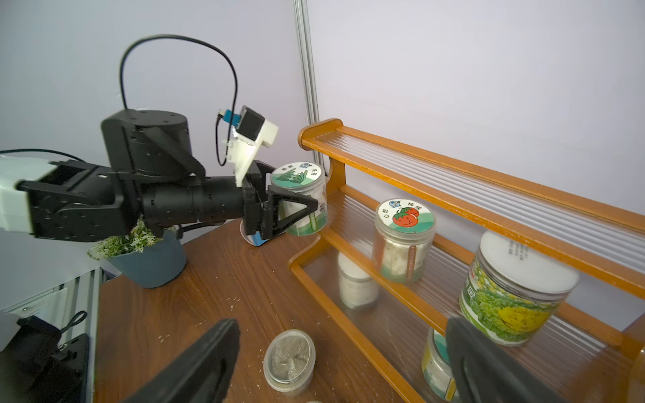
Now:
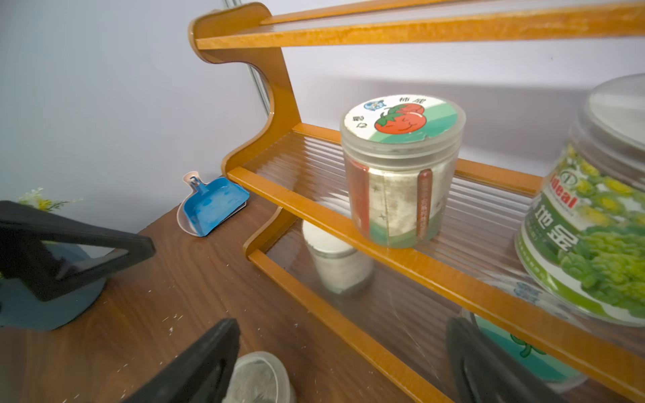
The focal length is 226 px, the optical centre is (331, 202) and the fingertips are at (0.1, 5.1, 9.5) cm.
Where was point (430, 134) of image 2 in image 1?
[417, 230]
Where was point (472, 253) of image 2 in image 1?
[434, 294]
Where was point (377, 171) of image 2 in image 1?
[390, 241]
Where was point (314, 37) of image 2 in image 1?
[368, 168]
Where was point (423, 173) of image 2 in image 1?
[412, 247]
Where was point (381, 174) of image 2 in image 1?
[391, 242]
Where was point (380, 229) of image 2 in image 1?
[387, 270]
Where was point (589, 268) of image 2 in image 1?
[479, 308]
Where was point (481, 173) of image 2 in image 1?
[447, 246]
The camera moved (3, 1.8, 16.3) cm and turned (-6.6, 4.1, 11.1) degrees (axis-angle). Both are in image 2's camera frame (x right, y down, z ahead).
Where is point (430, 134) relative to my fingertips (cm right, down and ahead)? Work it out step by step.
Match in image 1: (417, 230)
Lens distortion: small, but non-square pixels can throw off triangulation
Estimated depth ≈ 14.5 cm
Right of the camera ≈ 6.3 cm
Down from the camera ≈ -4.1 cm
Offset = (right, down, depth) - fingertips = (6.3, -4.1, 14.5) - (0.1, 5.1, 9.5) = (6.2, -9.2, 5.0) cm
Between the fingers? no
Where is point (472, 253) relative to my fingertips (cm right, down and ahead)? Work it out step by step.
Match in image 1: (434, 294)
Lens distortion: small
With the camera's turn undone = (434, 294) rotated by (6.6, -4.1, -11.1) degrees = (424, 244)
Shift in x = 424 - 472 = -48 px
Pixels from centre = 424 - 331 = 93 px
Depth = (focal length · move right - pixels from centre · move ahead) / shift = (226 · 3 - 93 · 16.3) / (-48) = (678 - 1515.9) / (-48) = -837.9 / (-48) = 17.5 cm
Right of the camera ≈ 10.9 cm
Down from the camera ≈ 3.7 cm
Offset = (right, down, depth) - fingertips = (10.9, 3.7, 17.5) - (0.1, 5.1, 9.5) = (10.8, -1.4, 8.0) cm
Between the fingers? no
